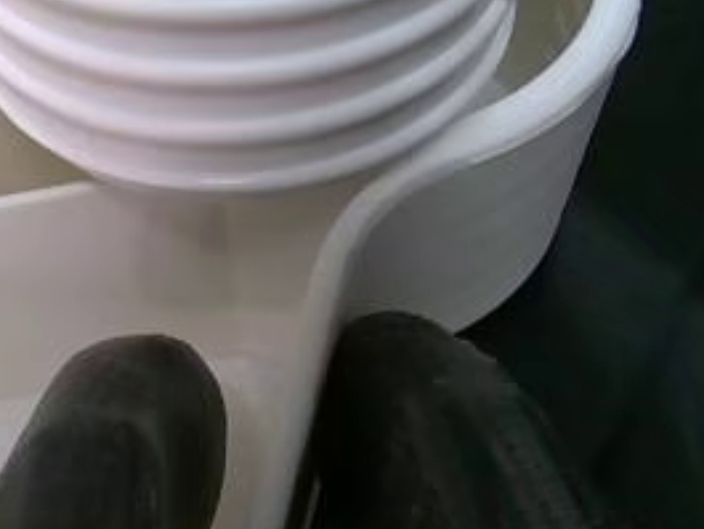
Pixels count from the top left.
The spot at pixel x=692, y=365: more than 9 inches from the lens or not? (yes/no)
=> No
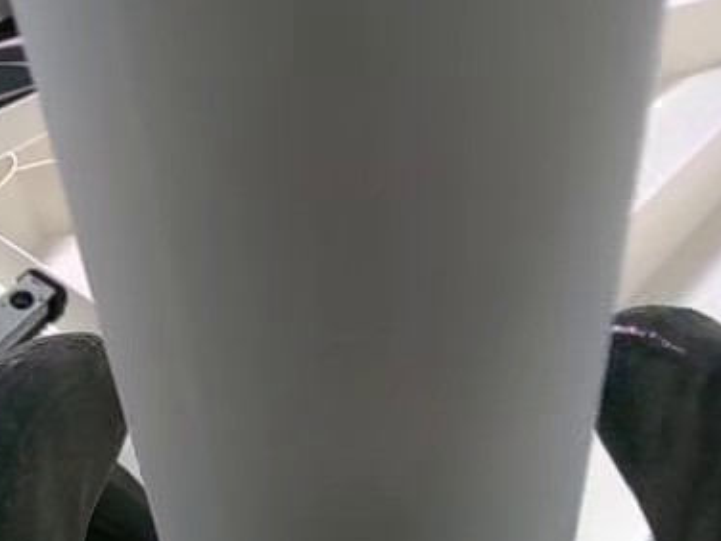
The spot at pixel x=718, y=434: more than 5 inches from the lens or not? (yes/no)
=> No
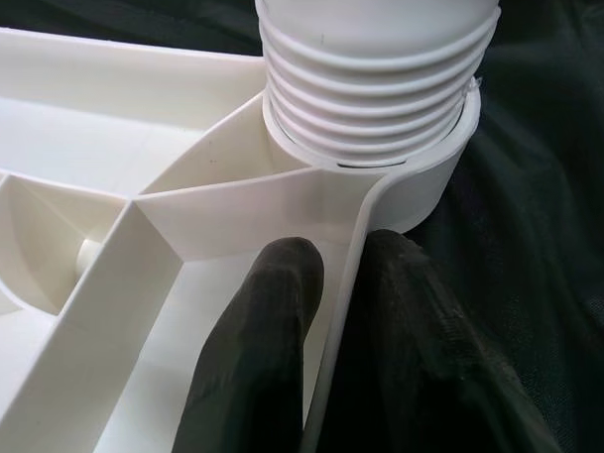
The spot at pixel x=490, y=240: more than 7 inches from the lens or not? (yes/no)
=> No
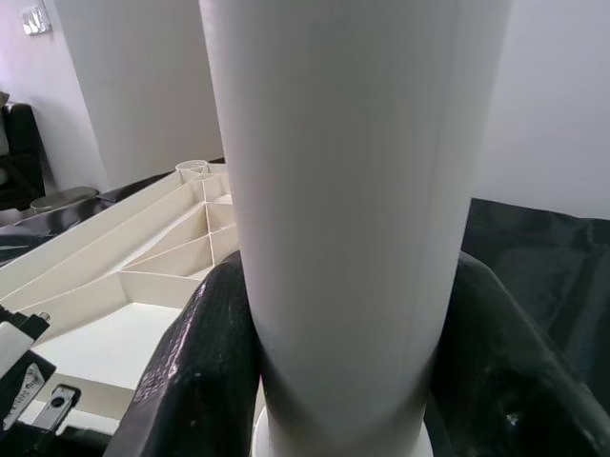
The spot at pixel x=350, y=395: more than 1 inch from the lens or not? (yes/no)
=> Yes
